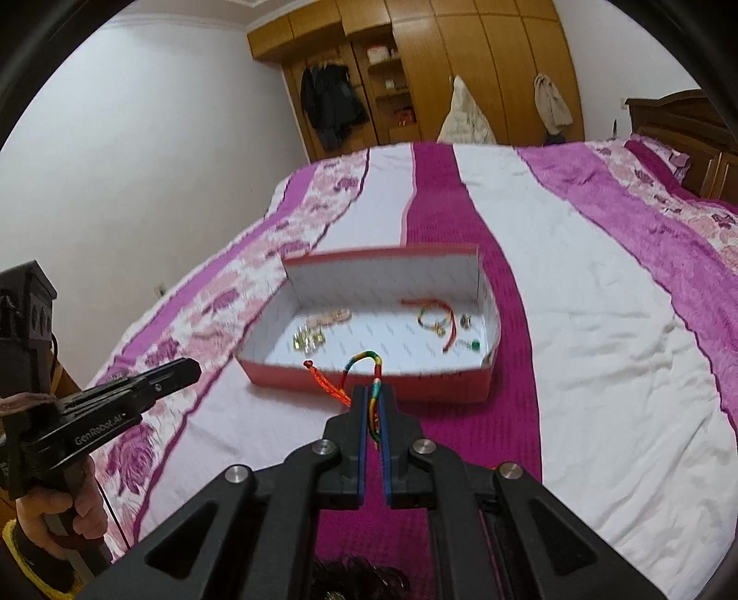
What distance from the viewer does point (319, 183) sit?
3.644 ft

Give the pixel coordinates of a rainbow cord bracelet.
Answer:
(364,360)

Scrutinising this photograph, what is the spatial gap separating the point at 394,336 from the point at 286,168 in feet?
9.508

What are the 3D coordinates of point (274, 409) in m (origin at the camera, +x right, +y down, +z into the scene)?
(-0.104, 0.097, 0.286)

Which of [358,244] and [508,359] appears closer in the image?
[508,359]

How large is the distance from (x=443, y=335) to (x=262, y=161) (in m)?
2.647

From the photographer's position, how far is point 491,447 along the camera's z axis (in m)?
0.202

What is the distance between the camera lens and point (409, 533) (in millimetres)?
163

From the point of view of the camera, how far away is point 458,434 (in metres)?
0.221

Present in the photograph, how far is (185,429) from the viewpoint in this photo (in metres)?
0.280

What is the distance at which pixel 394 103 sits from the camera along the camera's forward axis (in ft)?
7.461

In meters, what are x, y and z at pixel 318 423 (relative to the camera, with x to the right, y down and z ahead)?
(-0.049, 0.101, 0.262)

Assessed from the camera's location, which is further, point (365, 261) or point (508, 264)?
point (508, 264)

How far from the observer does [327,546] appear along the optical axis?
0.163 meters

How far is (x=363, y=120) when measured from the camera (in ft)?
8.149

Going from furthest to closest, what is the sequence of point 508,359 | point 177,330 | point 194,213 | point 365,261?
point 194,213, point 177,330, point 365,261, point 508,359

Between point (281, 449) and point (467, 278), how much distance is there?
28.7cm

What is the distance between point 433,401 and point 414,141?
2.683 m
